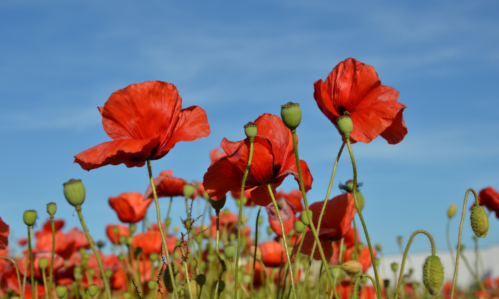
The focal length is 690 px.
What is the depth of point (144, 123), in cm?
37.6
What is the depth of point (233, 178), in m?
0.394
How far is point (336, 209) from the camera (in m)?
0.479
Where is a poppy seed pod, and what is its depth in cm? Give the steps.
Position in the image: (479, 221)
Endpoints: (477, 205), (481, 237)
Size in pixels = sqrt((481 - 477)^2 + (237 - 205)^2) = 32 px
True size: about 1.8 cm
Depth = focal length * true size / size in pixels = 690 * 1.8 / 32 = 38.8 cm
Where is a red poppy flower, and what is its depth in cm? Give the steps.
Position in the image: (144, 125)
Endpoints: (74, 156), (198, 106)
Size in pixels = sqrt((198 - 74)^2 + (156 - 106)^2) = 134 px
True size: about 7.3 cm
Depth = focal length * true size / size in pixels = 690 * 7.3 / 134 = 37.6 cm
